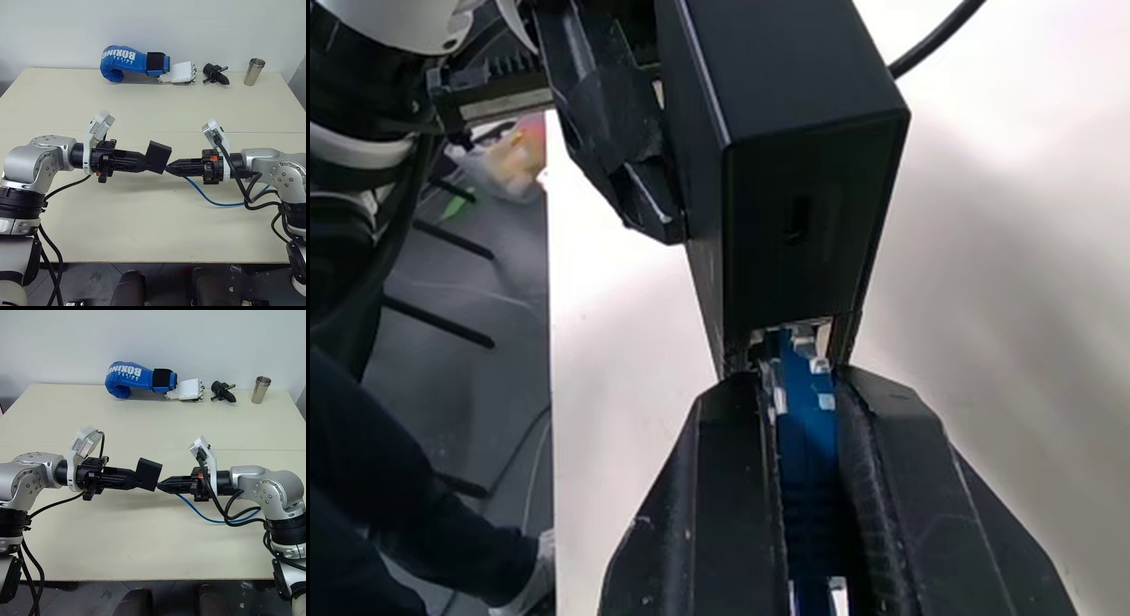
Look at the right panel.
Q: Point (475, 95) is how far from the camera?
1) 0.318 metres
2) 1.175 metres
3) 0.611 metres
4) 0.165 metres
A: 4
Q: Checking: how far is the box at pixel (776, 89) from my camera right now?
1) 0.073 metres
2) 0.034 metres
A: 1
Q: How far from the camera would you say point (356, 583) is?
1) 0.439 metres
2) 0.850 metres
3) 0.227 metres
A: 2
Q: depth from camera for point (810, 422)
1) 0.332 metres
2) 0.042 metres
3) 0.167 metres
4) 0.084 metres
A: 4
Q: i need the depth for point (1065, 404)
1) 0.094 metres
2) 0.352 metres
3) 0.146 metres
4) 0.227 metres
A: 4
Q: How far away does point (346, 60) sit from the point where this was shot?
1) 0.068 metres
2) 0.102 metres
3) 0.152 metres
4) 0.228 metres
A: 4
